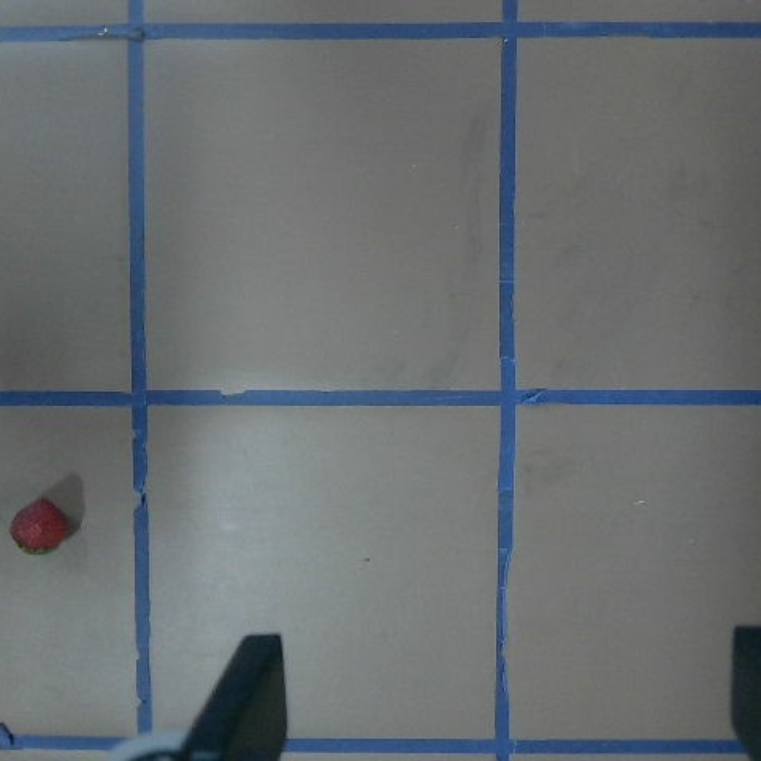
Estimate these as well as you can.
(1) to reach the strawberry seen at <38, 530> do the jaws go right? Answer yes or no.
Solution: No
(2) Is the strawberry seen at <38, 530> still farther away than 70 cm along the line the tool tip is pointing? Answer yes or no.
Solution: No
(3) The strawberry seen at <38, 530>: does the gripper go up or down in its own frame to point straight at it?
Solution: Down
